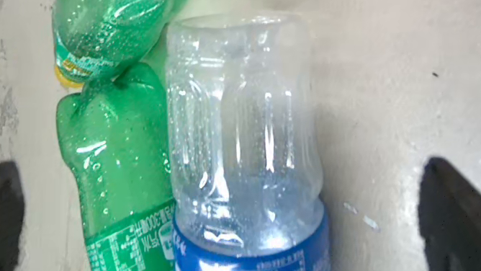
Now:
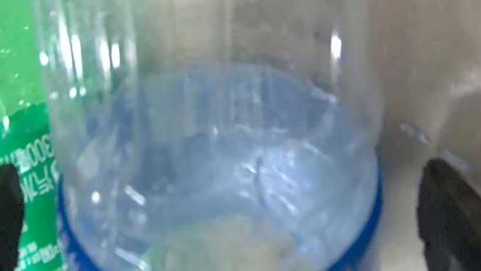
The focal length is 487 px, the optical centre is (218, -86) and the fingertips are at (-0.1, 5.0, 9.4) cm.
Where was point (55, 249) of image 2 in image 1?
out of view
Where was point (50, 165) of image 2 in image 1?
[157, 230]
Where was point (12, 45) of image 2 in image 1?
[139, 160]
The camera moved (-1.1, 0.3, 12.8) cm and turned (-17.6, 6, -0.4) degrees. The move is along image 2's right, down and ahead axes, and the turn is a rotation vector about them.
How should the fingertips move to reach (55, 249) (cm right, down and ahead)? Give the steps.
Same point in image 1: out of view, so can't triangulate
Estimated depth ≈ 12.0 cm
Right of the camera ≈ -4.0 cm
Down from the camera ≈ 7.8 cm
From the fingertips = (right, down, depth) − fingertips = (-4.0, 7.8, 12.0) − (-0.1, 5.0, 9.4) = (-3.9, 2.8, 2.6) cm
Would the fingertips close on that exact spot? no
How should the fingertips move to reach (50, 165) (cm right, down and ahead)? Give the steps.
Same point in image 1: (157, 230)
Lens distortion: small, but non-square pixels can throw off triangulation
Estimated depth ≈ 12.3 cm
Right of the camera ≈ -4.3 cm
Down from the camera ≈ 5.9 cm
From the fingertips = (right, down, depth) − fingertips = (-4.3, 5.9, 12.3) − (-0.1, 5.0, 9.4) = (-4.2, 0.9, 2.9) cm
Would the fingertips close on that exact spot? no
